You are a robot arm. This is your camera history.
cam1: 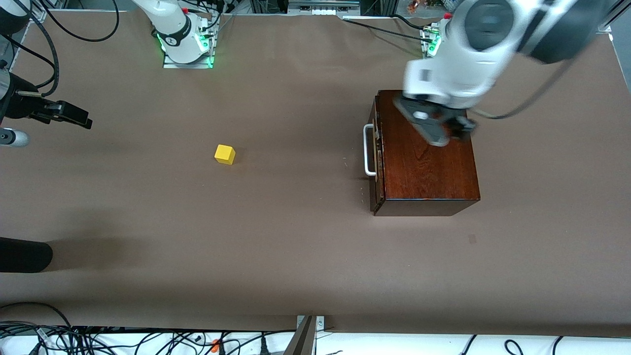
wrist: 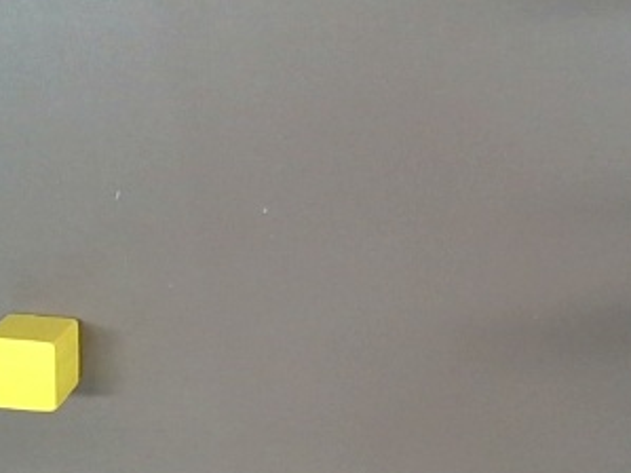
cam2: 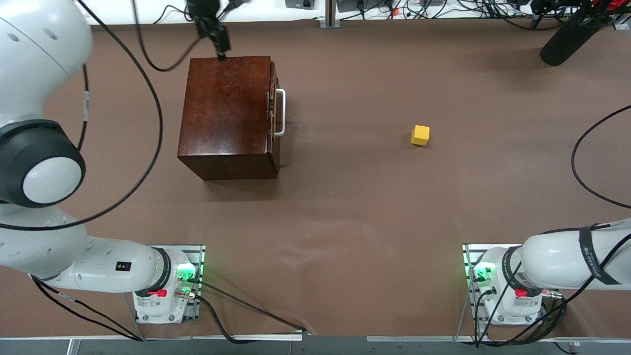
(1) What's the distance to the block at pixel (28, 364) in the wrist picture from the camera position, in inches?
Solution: As far as I can tell, the block at pixel (28, 364) in the wrist picture is 20.9 inches from the camera.
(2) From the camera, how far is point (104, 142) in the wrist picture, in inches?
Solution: The depth of point (104, 142) in the wrist picture is 21.5 inches.
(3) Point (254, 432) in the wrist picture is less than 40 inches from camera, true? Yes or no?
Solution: yes
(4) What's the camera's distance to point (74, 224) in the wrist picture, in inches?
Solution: The distance between the lens and point (74, 224) in the wrist picture is 22.1 inches.
